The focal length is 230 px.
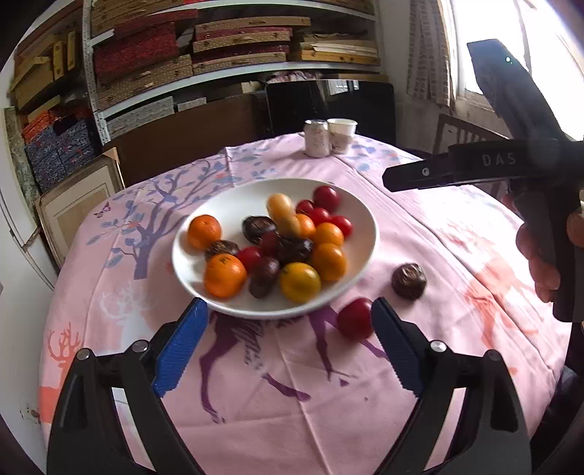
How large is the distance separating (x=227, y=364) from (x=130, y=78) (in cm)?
128.0

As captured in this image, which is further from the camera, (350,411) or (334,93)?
(334,93)

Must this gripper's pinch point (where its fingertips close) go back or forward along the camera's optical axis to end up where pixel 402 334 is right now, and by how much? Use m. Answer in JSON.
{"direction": "back", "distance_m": 0.052}

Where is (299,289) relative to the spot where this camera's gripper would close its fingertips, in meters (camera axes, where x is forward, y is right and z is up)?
(0.069, 0.010, -0.010)

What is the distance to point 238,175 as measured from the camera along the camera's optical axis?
1.597 ft

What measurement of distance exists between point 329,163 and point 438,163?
40.5 cm

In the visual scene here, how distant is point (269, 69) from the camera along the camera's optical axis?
3.318 feet

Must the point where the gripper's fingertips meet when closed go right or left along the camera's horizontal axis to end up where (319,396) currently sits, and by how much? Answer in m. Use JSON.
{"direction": "right", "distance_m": 0.025}

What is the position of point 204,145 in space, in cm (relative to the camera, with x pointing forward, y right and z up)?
(106.9, -45.0, 51.0)

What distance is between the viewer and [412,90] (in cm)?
112.4

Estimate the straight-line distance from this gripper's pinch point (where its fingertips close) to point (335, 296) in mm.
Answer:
71

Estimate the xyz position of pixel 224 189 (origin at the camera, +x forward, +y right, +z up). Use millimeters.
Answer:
(445, -134, 107)

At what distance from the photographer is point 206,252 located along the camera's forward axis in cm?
25.6

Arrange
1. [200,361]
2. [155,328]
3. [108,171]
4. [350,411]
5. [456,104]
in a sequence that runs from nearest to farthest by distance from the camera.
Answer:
[350,411] → [200,361] → [155,328] → [108,171] → [456,104]

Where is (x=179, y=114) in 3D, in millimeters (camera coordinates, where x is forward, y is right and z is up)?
(941, -570, 656)

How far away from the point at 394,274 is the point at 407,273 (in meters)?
0.014

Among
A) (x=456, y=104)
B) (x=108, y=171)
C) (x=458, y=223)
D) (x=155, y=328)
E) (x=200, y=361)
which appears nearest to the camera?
(x=200, y=361)

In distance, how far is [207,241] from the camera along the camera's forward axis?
0.268 meters

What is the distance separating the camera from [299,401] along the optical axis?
5.84 inches

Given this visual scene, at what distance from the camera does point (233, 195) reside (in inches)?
13.87

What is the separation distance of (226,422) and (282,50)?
155.0 cm

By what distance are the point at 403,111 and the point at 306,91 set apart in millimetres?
803

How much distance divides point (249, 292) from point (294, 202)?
17.6 centimetres

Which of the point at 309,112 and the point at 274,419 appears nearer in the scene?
the point at 274,419

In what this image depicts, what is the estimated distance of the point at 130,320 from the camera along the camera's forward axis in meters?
0.211

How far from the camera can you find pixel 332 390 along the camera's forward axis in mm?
153
